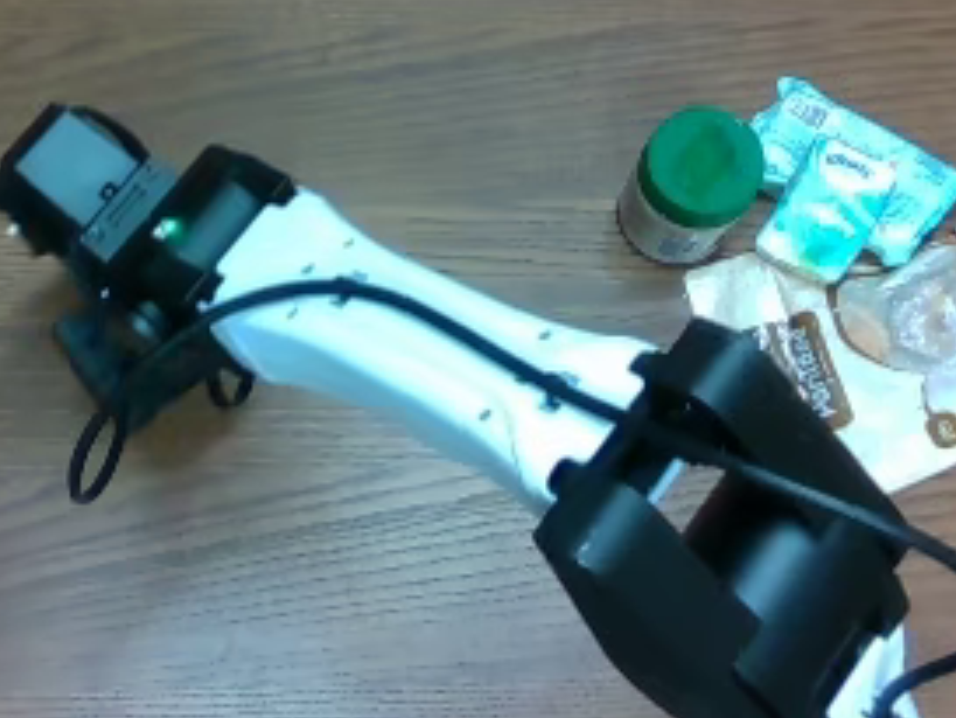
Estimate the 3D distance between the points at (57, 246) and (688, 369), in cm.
31.2
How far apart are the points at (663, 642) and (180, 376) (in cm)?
36.0
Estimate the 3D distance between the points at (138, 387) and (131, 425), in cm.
1.9
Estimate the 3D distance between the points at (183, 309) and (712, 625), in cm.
23.1
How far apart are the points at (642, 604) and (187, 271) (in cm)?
22.0
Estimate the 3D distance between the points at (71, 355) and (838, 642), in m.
0.403
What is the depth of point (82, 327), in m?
0.791
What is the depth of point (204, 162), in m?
0.643
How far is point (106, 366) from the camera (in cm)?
78.9
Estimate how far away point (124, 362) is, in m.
0.791
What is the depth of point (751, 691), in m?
0.493
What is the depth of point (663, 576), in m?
0.476
